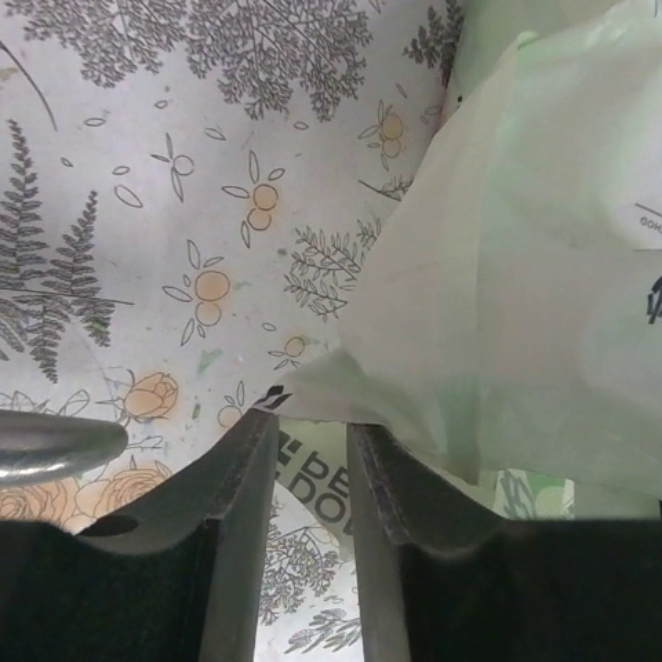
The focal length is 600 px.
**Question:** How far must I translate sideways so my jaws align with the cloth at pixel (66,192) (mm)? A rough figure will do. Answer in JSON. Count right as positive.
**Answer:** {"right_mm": -74}

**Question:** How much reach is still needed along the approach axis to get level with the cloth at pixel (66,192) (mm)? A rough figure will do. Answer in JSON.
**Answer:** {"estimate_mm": 65}

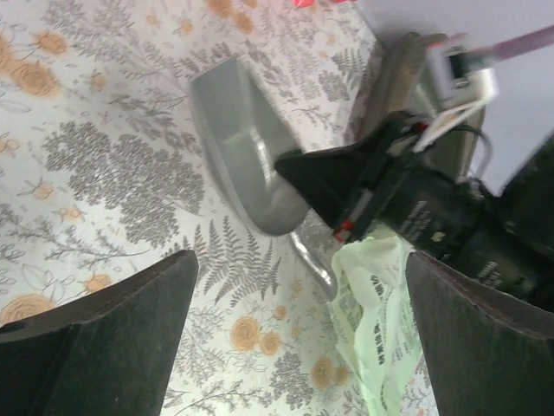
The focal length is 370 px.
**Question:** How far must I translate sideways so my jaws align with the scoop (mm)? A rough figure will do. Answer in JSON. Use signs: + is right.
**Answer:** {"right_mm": -47}

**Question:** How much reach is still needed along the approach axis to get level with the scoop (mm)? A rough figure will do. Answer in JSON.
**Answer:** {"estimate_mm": 156}

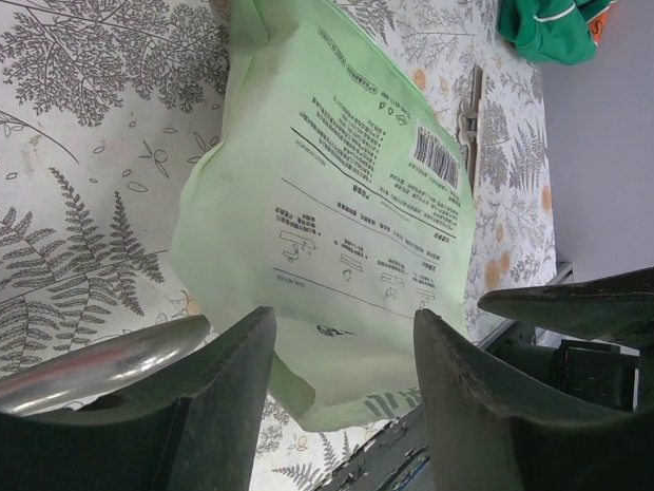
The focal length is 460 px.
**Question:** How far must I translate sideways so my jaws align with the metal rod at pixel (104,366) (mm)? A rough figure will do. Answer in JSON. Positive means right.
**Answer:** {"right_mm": -92}

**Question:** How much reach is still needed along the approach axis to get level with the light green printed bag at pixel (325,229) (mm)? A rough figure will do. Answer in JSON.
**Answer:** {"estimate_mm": 96}

